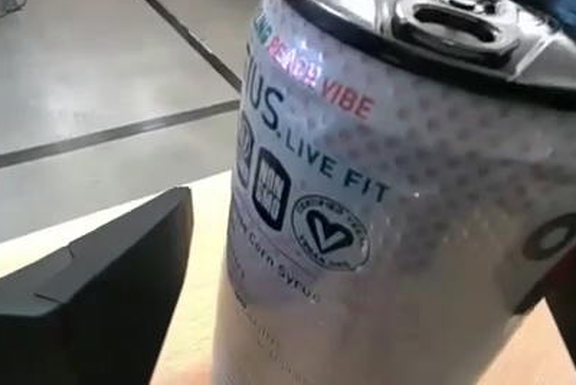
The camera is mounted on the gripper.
Aim at the silver can image vertical direction:
up
